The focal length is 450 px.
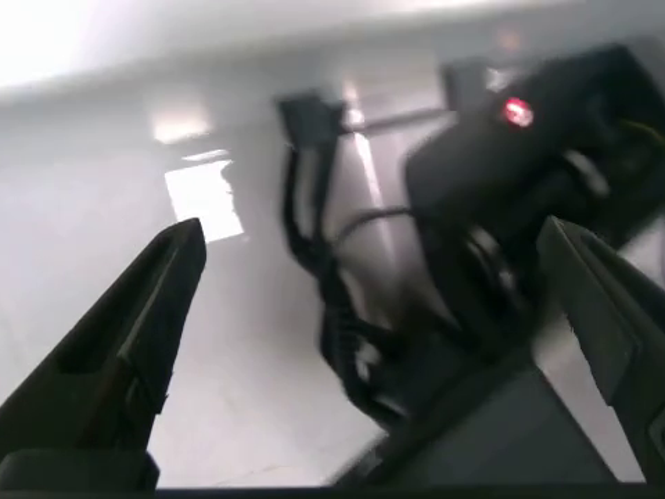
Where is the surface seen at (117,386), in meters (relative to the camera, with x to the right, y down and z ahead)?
(-0.037, 0.024, 0.078)

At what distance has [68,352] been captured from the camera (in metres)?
0.08

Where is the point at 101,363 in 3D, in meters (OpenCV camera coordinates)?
(-0.043, 0.021, 0.084)

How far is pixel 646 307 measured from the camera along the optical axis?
9.0 centimetres

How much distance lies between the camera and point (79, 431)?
6.8 cm

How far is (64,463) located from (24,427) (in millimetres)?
11

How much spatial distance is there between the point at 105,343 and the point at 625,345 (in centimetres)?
10.1

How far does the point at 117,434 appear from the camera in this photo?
0.258 ft

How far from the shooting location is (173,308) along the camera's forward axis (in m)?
0.10

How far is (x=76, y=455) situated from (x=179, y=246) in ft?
0.18

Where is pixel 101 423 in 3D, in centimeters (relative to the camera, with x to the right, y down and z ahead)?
(-3.8, 2.8, 7.4)

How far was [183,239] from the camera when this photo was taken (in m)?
0.11

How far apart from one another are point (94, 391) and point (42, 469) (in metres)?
0.01

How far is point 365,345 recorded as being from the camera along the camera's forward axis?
43.4 cm

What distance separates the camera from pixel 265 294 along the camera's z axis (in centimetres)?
57.8

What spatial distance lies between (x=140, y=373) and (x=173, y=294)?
0.91 inches

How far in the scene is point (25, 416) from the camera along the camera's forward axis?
0.232 ft
